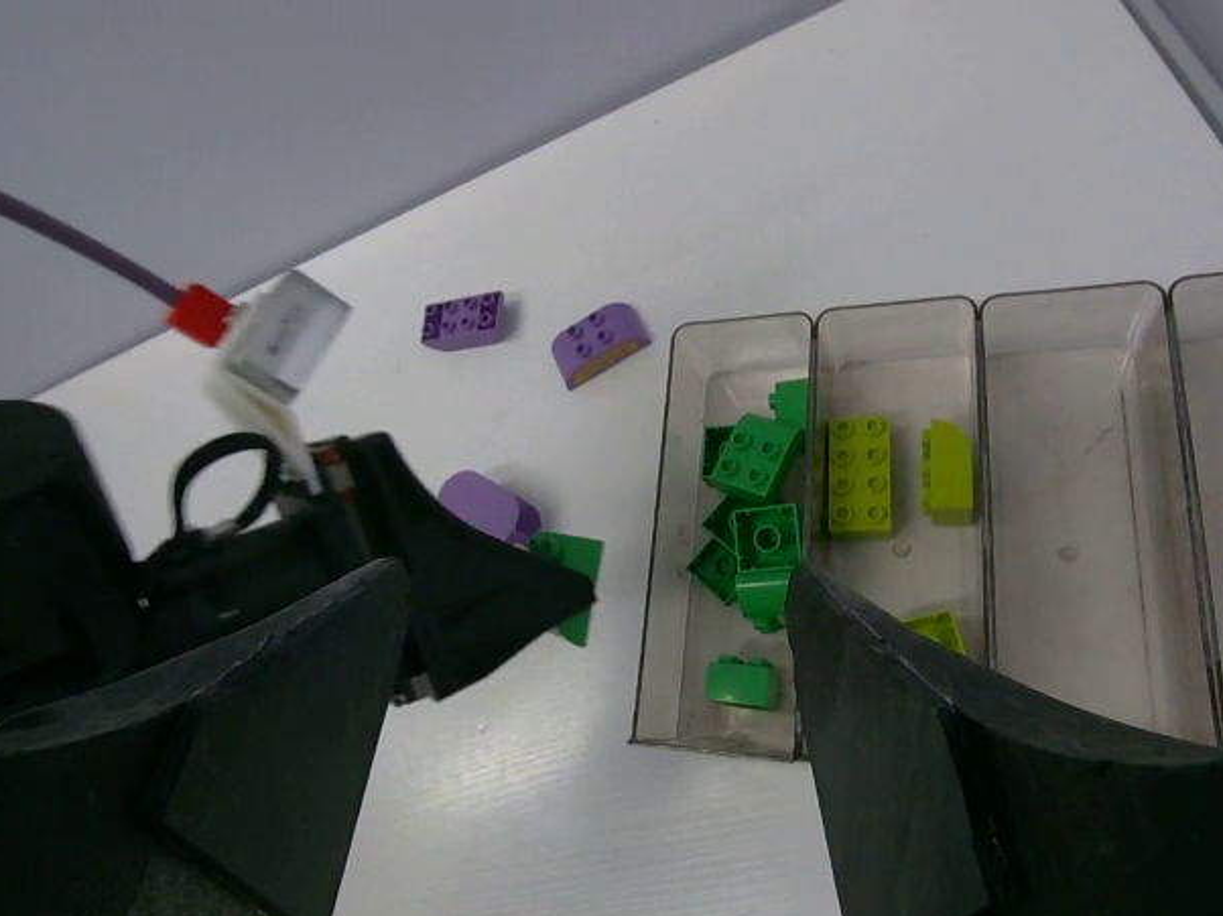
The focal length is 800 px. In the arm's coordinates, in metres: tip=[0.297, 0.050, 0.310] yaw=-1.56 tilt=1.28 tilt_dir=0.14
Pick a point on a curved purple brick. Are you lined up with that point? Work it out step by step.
Curved purple brick: at (476, 498)
Where the gripper would land if it went straight down: (849, 720)
Offset right in the picture ~ -0.206 m
Offset up in the picture ~ 0.136 m
Picture right, in the arm's axes = (cos(yaw), sin(yaw)) = (cos(-1.56), sin(-1.56)) = (0.011, -1.000)
Picture up, in the arm's axes = (-sin(yaw), cos(yaw)) = (1.000, 0.011)
Move = offset right * picture right + offset up * picture up = -0.206 * (0.011, -1.000) + 0.136 * (1.000, 0.011) = (0.134, 0.207) m
Goal = tip + move = (0.297, 0.050) + (0.134, 0.207) = (0.431, 0.257) m
Distance to move = sqrt(0.134**2 + 0.207**2) = 0.247 m
Lined up (within 0.02 m)? 0.247 >= 0.02, so no
